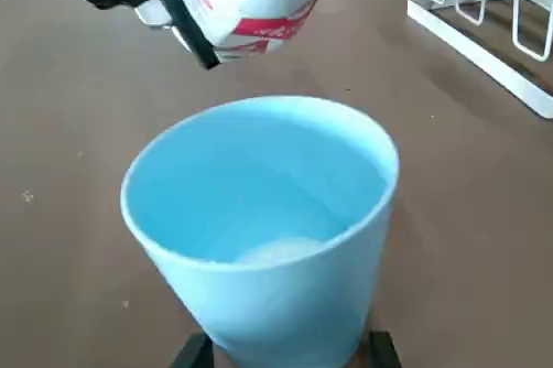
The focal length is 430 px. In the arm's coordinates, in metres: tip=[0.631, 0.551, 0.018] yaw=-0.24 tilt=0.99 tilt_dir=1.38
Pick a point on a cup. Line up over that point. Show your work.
Cup: pixel (261, 250)
Going straight down, the gripper lands at: (296, 361)
Offset right in the image ≈ -0.013 m
Offset up in the image ≈ 0.037 m
Image right, in the arm's axes = (cos(yaw), sin(yaw)) = (cos(-0.24), sin(-0.24)) = (0.971, -0.238)
Image up, in the arm's axes = (-sin(yaw), cos(yaw)) = (0.238, 0.971)
Move = offset right × image right + offset up × image up = -0.013 × (0.971, -0.238) + 0.037 × (0.238, 0.971) = (-0.004, 0.039) m
Goal = tip + move = (0.631, 0.551) + (-0.004, 0.039) = (0.627, 0.590) m
Distance to move = √((-0.004)² + 0.039²) = 0.039 m
Lined up to begin with (within 0.02 m)? 0.039 ≥ 0.02, so no
